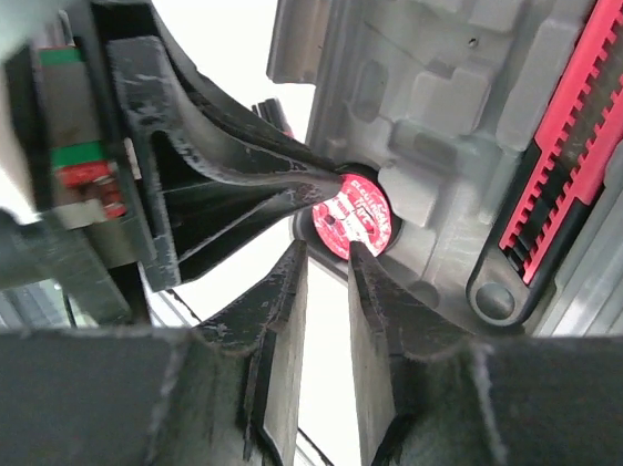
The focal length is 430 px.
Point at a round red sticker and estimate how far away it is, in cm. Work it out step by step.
Pixel: (357, 216)
Endpoints: (333, 198), (384, 248)
Apparent size = √((384 - 333)² + (248 - 198)²) = 71 px
True size ≈ 3.1 cm
Distance from the camera = focal length × true size / apparent size = 430 × 3.1 / 71 = 18.8 cm
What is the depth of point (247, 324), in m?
0.078
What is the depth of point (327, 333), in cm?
24.4
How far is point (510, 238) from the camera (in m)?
0.147
